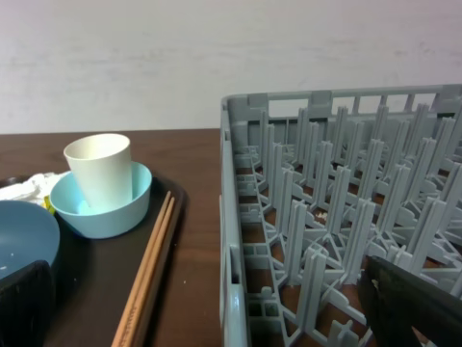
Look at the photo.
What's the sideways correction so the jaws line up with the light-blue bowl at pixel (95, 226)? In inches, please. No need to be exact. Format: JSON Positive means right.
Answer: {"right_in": -5}
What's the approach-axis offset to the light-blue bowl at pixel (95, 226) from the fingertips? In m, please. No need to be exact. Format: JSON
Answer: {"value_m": 0.21}
